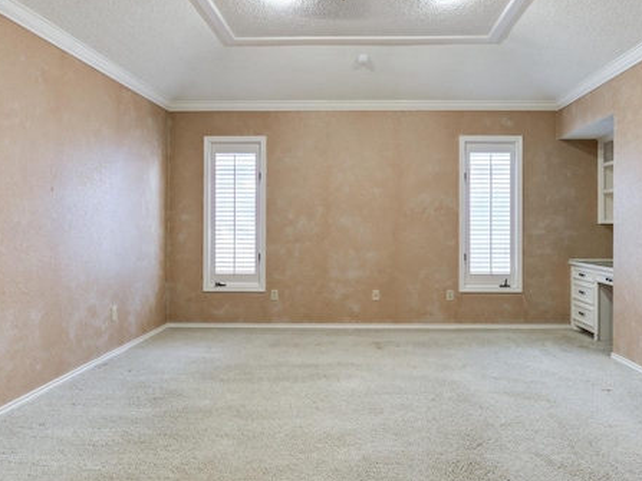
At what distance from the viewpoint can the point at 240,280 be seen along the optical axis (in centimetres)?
556

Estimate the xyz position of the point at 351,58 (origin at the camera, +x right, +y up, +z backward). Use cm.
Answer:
(32, 187, -457)

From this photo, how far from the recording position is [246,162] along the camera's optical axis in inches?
217

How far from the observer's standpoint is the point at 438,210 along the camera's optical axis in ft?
17.4

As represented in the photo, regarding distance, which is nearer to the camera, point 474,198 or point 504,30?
point 504,30

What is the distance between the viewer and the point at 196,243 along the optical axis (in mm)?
5588

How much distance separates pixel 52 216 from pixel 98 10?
1.56 m

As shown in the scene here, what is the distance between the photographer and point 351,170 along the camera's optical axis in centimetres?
540

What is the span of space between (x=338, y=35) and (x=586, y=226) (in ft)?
11.9

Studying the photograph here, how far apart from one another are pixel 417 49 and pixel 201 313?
385 centimetres

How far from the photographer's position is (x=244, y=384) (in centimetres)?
356

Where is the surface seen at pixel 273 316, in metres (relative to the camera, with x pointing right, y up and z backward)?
(-0.55, -0.91, -5.52)

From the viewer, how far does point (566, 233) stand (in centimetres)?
517

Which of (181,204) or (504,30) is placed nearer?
(504,30)

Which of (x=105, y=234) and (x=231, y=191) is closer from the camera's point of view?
(x=105, y=234)

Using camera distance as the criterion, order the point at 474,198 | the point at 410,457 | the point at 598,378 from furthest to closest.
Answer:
the point at 474,198
the point at 598,378
the point at 410,457

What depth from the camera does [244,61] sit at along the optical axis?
4695 millimetres

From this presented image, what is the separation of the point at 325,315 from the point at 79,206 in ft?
9.29

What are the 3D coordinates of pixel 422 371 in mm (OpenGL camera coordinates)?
(867, -1098, -3776)

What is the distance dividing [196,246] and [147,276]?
2.29ft

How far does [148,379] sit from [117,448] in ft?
3.84

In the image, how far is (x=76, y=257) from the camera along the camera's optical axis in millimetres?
3863

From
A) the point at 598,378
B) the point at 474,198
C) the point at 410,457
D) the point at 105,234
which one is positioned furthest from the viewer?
the point at 474,198
